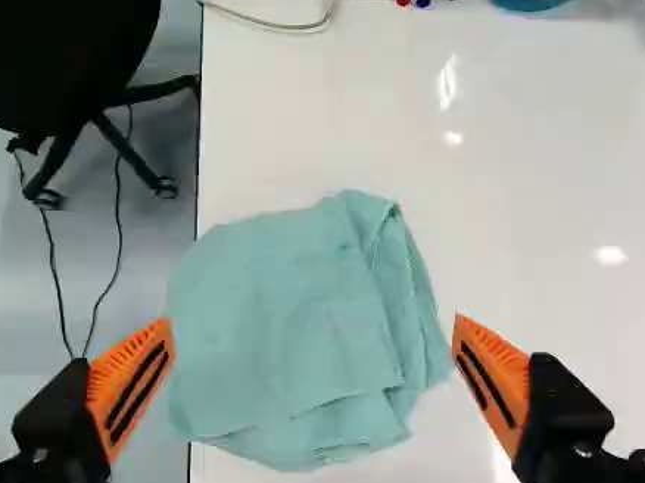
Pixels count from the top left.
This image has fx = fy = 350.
Depth reading at point (408, 339)? [millimeters] Reply in plain English.
Around 282 millimeters.

Distance of point (631, 13) from the lens? [millimeters] Reply in plain English.
409 millimeters or so.

Is it the case that point (161, 27) is closer to the camera than point (302, 326)? (yes/no)
No.

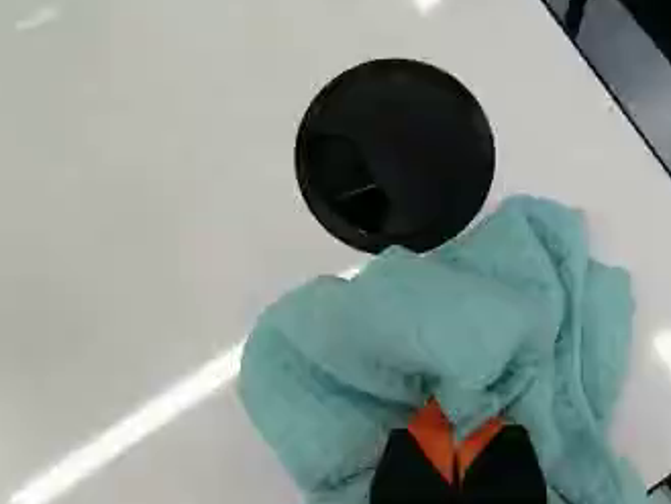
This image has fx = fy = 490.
Depth reading at point (461, 88)? [millimeters] Reply in plain English.
Around 226 millimeters.

Distance of point (257, 35) from the lens? [millimeters] Reply in plain English.
255 millimeters or so.

Is it the case that point (439, 15) is closer to the camera than point (96, 56)? (yes/no)
Yes.

